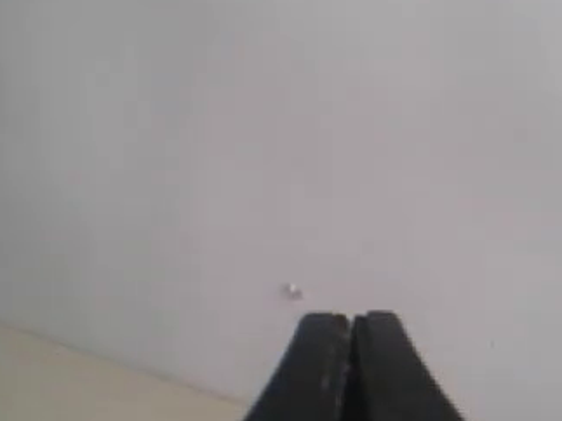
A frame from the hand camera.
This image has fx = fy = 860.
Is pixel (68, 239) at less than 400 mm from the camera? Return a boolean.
False

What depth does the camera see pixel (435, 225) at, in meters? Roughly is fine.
Roughly 0.63 m.

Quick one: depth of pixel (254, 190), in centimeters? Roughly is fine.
Roughly 70 cm.

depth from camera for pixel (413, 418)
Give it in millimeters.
Roughly 89 mm.

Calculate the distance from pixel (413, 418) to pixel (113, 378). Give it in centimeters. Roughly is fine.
Roughly 82 cm.

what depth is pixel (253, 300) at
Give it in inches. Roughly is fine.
Roughly 30 in.

